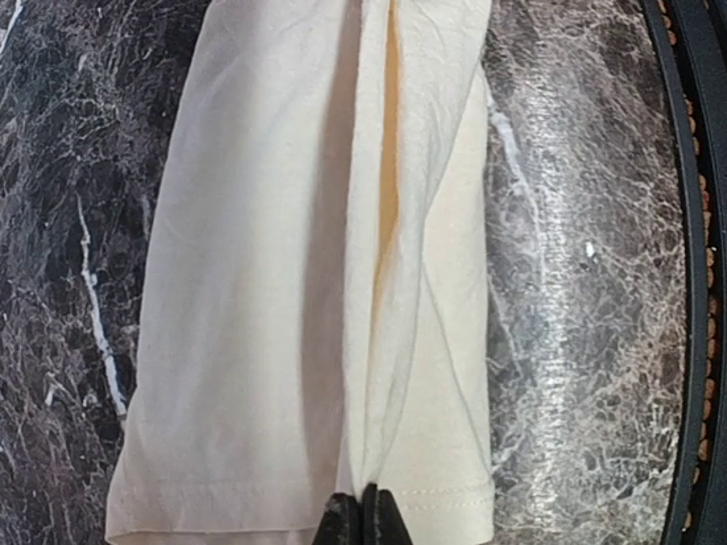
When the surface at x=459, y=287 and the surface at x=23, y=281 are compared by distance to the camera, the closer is the surface at x=459, y=287.
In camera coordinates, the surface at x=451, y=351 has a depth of 13.3 centimeters.
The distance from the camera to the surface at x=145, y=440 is 13.5 centimeters.
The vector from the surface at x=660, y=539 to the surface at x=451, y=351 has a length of 12.3 centimeters.
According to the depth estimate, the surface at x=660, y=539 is 13.2 centimeters from the camera.
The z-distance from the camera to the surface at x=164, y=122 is 16.3 centimeters.
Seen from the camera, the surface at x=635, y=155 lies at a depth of 14.4 centimeters.
